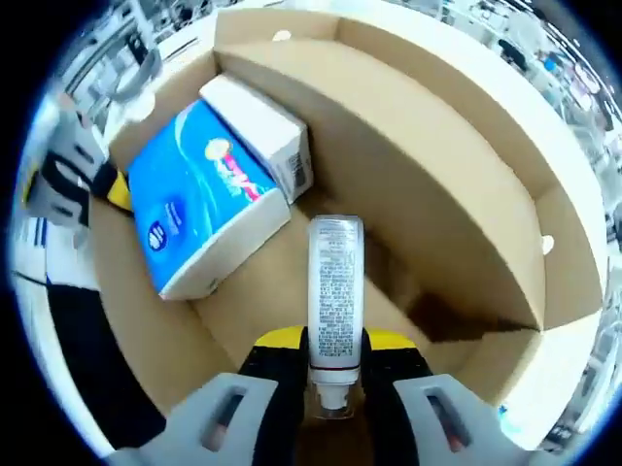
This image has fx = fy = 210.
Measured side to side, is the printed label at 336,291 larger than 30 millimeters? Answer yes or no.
No.
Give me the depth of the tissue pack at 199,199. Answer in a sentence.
The distance between the lens and the tissue pack at 199,199 is 0.094 meters.
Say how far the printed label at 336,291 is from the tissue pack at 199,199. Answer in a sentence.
The printed label at 336,291 and the tissue pack at 199,199 are 0.088 meters apart.
